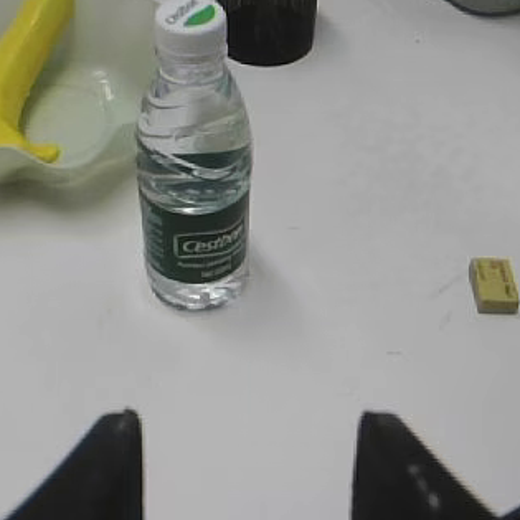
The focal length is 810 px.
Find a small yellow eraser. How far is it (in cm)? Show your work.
Location: (494, 283)
Edge pixels: (472, 285), (515, 285)
Apparent size = 515 - 472 = 43 px
Actual size: about 2.4 cm
Depth = focal length * actual size / apparent size = 810 * 2.4 / 43 = 45.2 cm
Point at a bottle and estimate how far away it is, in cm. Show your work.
Location: (192, 126)
Edge pixels: (137, 153), (250, 153)
Apparent size = 250 - 137 = 113 px
Actual size: about 5.4 cm
Depth = focal length * actual size / apparent size = 810 * 5.4 / 113 = 38.7 cm
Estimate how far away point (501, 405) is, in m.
0.417
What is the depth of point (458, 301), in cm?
46.4
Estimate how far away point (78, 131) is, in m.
0.572
